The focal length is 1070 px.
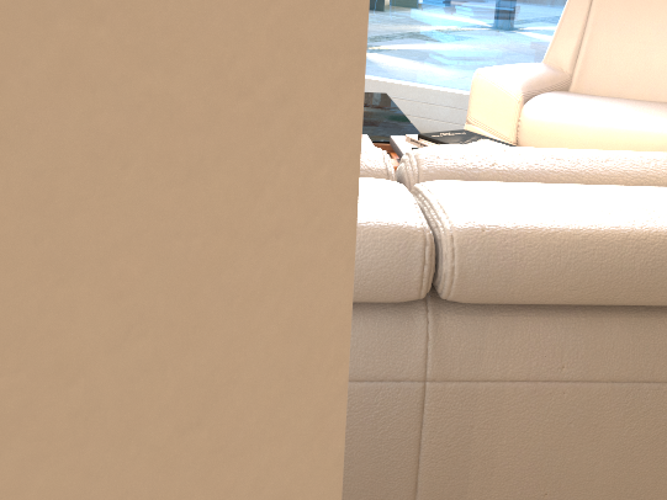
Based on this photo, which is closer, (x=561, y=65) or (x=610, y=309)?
(x=610, y=309)

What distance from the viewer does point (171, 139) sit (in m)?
0.55

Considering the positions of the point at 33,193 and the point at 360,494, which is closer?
the point at 33,193

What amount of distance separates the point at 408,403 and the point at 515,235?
22 centimetres

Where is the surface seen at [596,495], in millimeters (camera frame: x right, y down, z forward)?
(314, 293, 1249)

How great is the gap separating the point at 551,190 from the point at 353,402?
0.35 meters

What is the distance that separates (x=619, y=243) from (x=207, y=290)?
670 millimetres

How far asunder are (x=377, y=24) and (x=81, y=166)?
202 inches

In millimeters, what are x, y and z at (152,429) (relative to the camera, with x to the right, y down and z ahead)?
(-98, 98, 583)

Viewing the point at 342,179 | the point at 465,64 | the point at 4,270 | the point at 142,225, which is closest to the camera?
the point at 4,270

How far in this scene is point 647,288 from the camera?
117 cm

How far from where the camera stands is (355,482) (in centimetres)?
121

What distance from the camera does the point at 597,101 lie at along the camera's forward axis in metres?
3.91

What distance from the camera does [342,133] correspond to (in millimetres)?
680

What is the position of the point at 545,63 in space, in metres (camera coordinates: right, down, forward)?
(0.84, -0.73, 4.30)

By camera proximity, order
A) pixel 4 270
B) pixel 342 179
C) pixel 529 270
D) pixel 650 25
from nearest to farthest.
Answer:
pixel 4 270
pixel 342 179
pixel 529 270
pixel 650 25

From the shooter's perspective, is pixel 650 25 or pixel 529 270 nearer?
pixel 529 270

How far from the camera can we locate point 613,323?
1201mm

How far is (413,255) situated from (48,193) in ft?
2.20

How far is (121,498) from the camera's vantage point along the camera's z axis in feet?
1.88

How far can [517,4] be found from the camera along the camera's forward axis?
16.7ft

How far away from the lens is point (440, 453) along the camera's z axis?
3.97 feet

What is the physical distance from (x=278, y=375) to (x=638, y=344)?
0.65m
